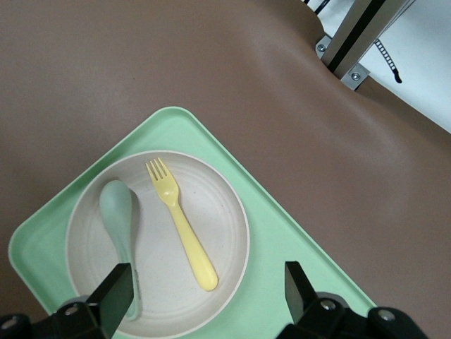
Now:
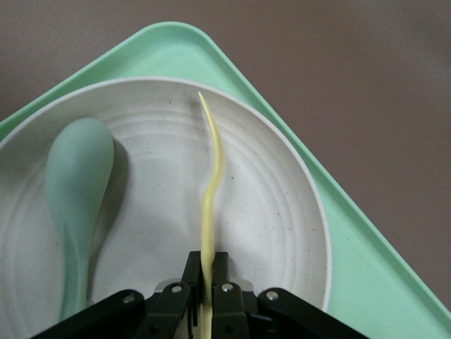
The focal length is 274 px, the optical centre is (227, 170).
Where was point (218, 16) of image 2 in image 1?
[196, 96]
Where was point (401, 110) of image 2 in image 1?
[305, 143]
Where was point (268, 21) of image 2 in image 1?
[225, 96]
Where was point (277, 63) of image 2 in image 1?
[232, 121]
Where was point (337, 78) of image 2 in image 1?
[267, 127]
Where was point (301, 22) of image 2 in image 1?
[245, 95]
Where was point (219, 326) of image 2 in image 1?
on the gripper
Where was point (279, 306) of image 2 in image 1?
on the gripper
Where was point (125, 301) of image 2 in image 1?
on the gripper
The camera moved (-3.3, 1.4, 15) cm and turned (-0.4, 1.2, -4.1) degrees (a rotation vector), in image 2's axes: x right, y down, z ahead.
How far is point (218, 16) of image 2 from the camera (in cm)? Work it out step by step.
Match in image 1: (196, 96)
Lens distortion: small
With the camera's turn undone = (196, 96) rotated by (0.4, -1.2, 4.1) degrees = (196, 92)
Parallax in y = 92 - 16 = 76 px
Pixels from centre = 92 - 170 = -78 px
Depth = (focal length × move down - pixels from centre × move ahead) / parallax = (274 × 1.4 - (-78) × 15) / 76 = (383.6 - (-1170)) / 76 = 1553.6 / 76 = 20.4 cm
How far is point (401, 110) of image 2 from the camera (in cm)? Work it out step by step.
Match in image 1: (305, 143)
Lens distortion: small
With the camera's turn undone = (305, 143) rotated by (0.4, -1.2, 4.1) degrees = (301, 147)
Parallax in x = 301 - 401 = -100 px
Pixels from centre = 301 - 227 = 74 px
Depth = (focal length × move right - pixels from centre × move ahead) / parallax = (274 × (-3.3) - 74 × 15) / (-100) = (-904.2 - 1110) / (-100) = -2014.2 / (-100) = 20.1 cm
